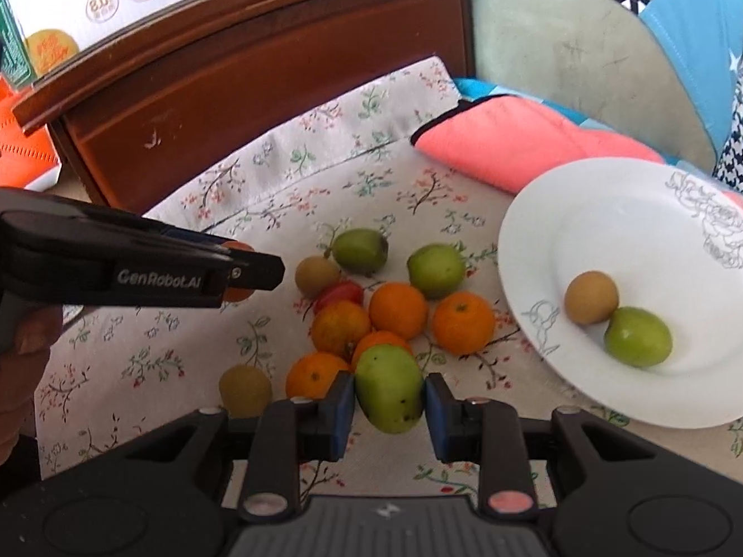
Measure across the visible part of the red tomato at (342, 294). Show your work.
True span ~ 2.8 cm
Opposite edges: (314, 300), (364, 290)
Apparent span = sqrt((364 - 314)**2 + (300 - 290)**2) = 51 px
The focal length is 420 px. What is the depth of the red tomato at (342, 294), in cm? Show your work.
Depth = focal length * true span / apparent span = 420 * 2.8 / 51 = 23.1 cm
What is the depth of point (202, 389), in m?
0.223
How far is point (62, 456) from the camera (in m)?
0.196
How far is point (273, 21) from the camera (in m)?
0.304
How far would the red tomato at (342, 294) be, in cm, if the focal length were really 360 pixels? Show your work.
Depth = focal length * true span / apparent span = 360 * 2.8 / 51 = 19.8 cm
